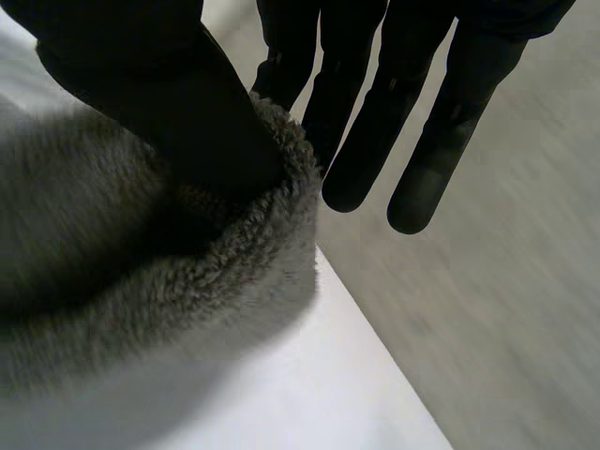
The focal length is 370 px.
Question: camera distance: point (364, 310) less than point (264, 75)? Reply YES or NO.
Answer: NO

Question: point (182, 404) or point (450, 378) nearer to camera
Answer: point (182, 404)

Question: Quick check: how far is point (182, 404) from point (341, 335)?
Answer: ~307 millimeters

Question: What's the distance from my viewpoint to point (341, 335)?
Answer: ~506 millimeters

Question: How far does point (573, 58) lie from the point of view of this shot?
Answer: ~559 millimeters

